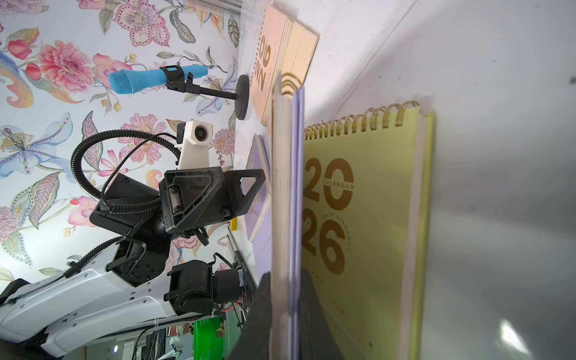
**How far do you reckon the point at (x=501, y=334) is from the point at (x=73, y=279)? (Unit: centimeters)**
They're about 44.0 cm apart.

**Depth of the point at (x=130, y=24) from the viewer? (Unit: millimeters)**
Somewhere near 633 mm.

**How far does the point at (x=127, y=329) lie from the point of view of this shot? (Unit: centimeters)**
About 36.6 cm.

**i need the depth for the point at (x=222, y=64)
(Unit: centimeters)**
About 74.0 cm.

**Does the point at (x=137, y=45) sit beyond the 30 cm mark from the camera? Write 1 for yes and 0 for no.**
1

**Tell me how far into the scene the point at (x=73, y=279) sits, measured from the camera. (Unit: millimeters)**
Roughly 285 mm.

